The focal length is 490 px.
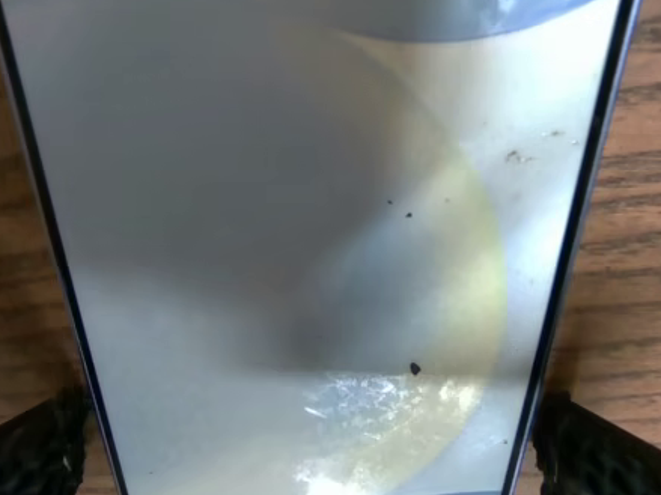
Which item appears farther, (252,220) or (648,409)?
(648,409)

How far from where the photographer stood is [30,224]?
0.078 m

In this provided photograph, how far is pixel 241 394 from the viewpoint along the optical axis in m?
0.080

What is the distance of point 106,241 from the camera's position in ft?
0.225

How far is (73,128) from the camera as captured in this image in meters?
0.062

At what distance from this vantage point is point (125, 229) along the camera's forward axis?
0.223 ft

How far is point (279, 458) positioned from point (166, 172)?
0.054 meters

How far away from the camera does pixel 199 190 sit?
6.5cm

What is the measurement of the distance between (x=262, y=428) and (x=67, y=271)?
0.134 feet

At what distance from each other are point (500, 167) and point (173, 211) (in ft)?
0.146

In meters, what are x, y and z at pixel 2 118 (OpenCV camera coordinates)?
(-0.049, -0.019, 0.071)

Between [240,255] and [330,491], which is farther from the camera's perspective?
[330,491]

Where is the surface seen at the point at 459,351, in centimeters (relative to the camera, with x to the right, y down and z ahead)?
(2.0, 1.6, 7.8)

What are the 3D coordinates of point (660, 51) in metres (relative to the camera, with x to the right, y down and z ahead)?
(0.045, -0.027, 0.068)

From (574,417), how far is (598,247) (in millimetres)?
31

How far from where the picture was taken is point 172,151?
0.063m

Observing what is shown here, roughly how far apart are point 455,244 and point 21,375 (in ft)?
0.276

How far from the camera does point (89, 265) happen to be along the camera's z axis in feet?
0.231

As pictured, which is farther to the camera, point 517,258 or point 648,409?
point 648,409

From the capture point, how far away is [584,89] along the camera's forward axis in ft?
0.206

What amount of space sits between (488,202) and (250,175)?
3.2 centimetres
